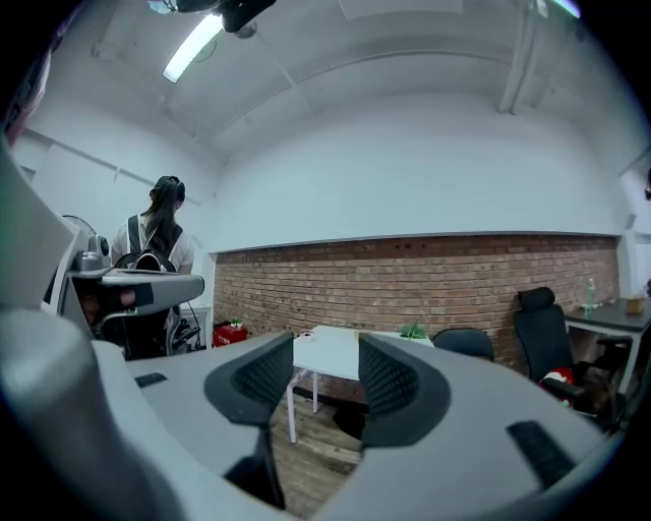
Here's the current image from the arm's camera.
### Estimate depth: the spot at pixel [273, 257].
about 150.5 cm

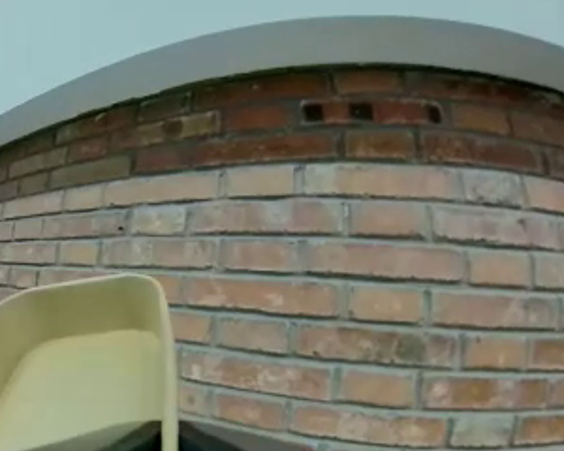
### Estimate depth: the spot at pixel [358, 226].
about 43.1 cm

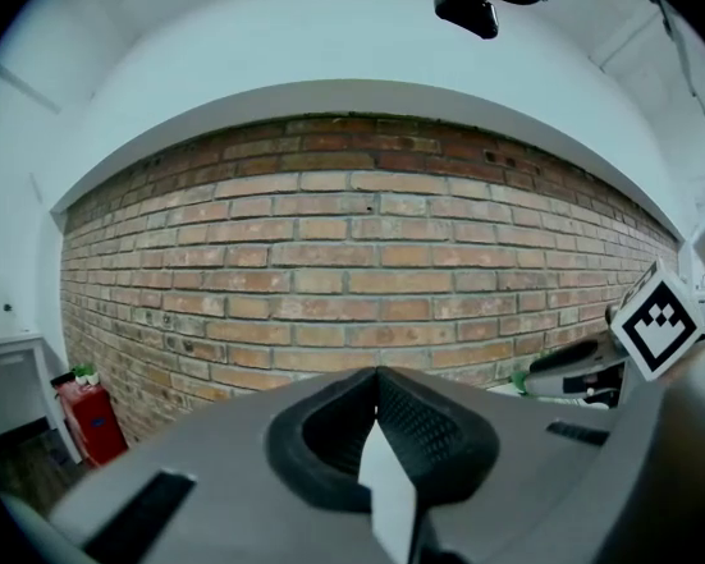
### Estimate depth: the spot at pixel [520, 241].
about 38.5 cm

